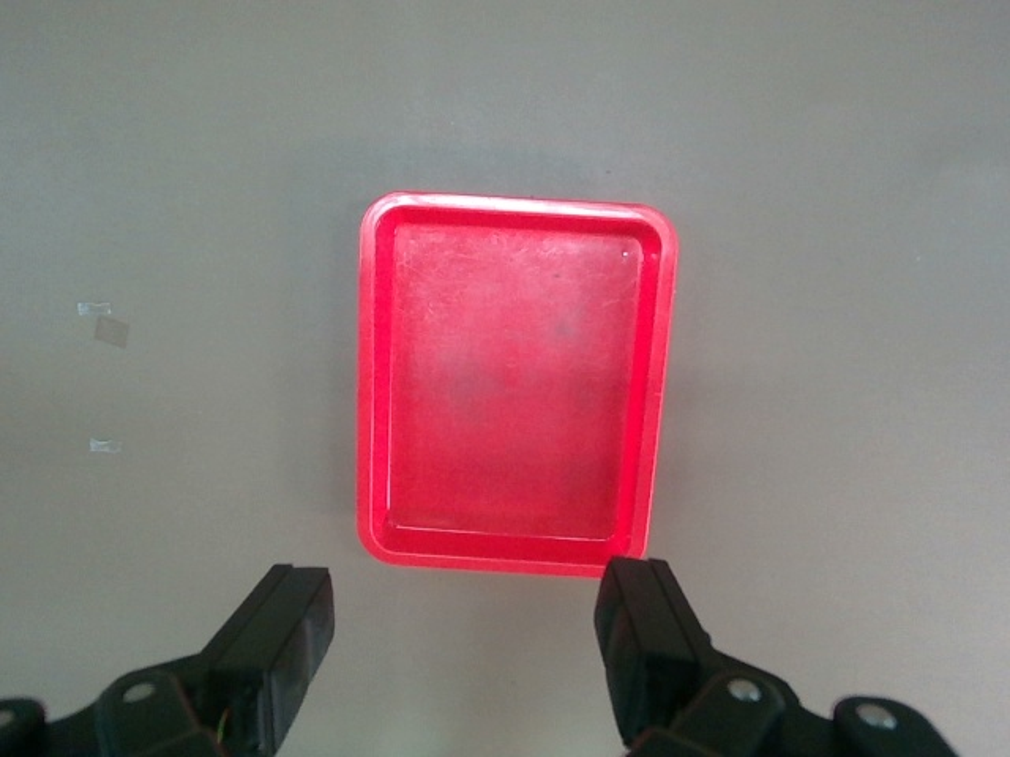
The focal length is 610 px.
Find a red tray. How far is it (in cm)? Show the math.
Pixel: (516, 314)
Opposite edges: (501, 569), (520, 199)
Span in pixels = sqrt((520 - 501)**2 + (569 - 199)**2) = 370 px
Actual span ~ 33.1 cm
Depth = focal length * actual span / span in pixels = 610 * 33.1 / 370 = 54.6 cm
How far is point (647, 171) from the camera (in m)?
0.52
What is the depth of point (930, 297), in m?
0.53
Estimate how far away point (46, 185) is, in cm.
53.8
